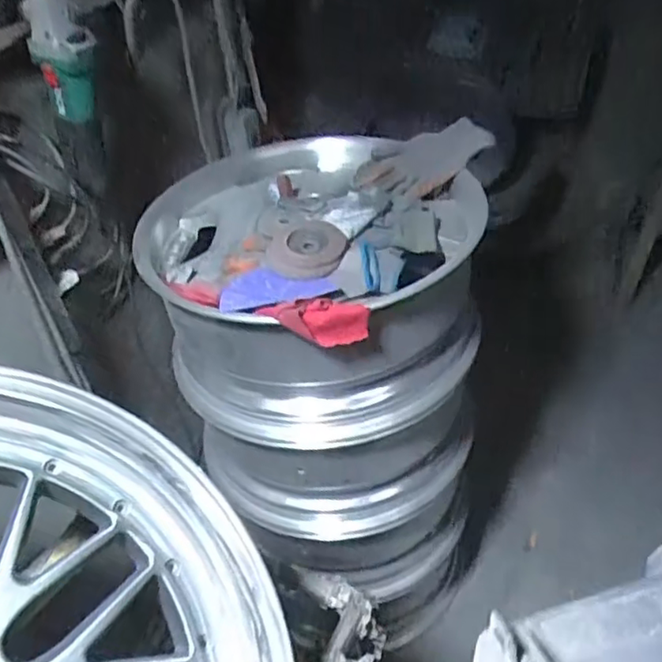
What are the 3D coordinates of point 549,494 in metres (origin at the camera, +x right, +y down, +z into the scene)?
(0.549, 0.410, 1.578)

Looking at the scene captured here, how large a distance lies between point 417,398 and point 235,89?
68.0 cm

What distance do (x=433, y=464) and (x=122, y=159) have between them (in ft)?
2.374

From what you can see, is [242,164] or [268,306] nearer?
[268,306]

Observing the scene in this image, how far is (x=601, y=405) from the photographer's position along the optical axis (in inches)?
67.17

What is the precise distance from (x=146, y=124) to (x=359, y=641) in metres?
0.855

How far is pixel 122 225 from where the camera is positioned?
997 millimetres

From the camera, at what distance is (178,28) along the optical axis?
101.9 cm

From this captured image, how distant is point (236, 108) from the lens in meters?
1.185

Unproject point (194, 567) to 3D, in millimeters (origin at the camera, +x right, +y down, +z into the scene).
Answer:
(-114, 198, 525)

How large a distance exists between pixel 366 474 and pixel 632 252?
3.465 ft

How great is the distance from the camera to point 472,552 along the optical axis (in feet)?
4.510

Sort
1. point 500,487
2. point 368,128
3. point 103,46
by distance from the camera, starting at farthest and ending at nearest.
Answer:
point 368,128 > point 500,487 > point 103,46

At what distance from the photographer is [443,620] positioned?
4.150ft

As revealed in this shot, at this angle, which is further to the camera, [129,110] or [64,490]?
[129,110]

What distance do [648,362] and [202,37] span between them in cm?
139.4

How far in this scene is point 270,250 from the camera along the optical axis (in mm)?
818

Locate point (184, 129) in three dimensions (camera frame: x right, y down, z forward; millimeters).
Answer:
(-261, -359, 1117)

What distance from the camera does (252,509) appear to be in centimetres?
102.4

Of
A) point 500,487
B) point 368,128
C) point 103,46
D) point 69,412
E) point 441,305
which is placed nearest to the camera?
point 69,412

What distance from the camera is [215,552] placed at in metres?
0.515

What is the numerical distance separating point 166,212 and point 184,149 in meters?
0.230

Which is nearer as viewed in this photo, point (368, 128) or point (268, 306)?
point (268, 306)
